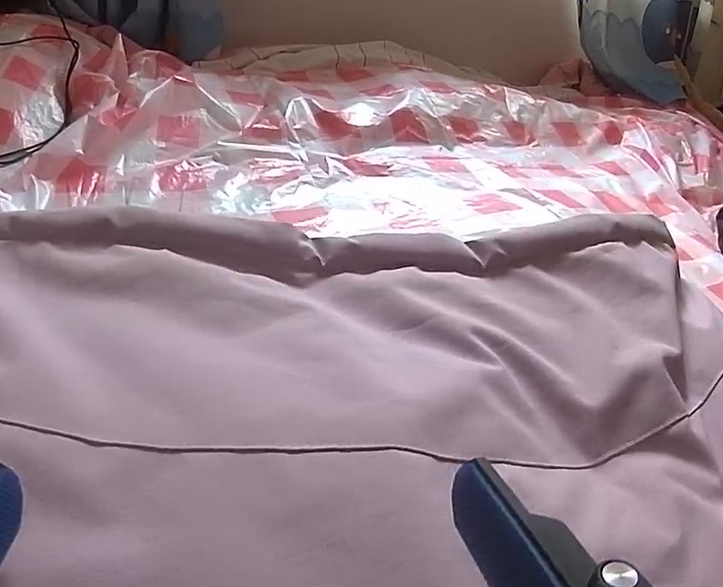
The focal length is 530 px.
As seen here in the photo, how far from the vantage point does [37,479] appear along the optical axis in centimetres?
11.9

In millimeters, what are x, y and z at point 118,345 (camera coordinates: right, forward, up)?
(-87, 174, -19)

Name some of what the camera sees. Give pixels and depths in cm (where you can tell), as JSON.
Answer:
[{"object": "pink-and-white checked plastic sheet", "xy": [319, 149], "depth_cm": 63.3}, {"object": "large lilac garment", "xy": [233, 398], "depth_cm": 16.6}, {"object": "black cable", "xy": [74, 72]}]

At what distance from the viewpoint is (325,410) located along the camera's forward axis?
0.168 meters

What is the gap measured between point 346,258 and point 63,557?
0.181m

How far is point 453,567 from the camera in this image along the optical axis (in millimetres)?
128

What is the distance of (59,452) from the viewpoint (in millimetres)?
129

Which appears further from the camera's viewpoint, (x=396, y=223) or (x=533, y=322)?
(x=396, y=223)

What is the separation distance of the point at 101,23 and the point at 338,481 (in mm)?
957

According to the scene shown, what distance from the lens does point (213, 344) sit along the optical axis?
18.5cm

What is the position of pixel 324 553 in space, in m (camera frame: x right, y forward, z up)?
(-0.007, 0.127, -0.068)

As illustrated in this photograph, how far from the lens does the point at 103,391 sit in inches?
6.09

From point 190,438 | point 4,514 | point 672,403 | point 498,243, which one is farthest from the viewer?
point 498,243

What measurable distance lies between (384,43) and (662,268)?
85.7 centimetres

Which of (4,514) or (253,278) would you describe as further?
(253,278)

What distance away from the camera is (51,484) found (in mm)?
119

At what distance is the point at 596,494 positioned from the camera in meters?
0.164

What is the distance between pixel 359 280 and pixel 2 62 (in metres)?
0.641
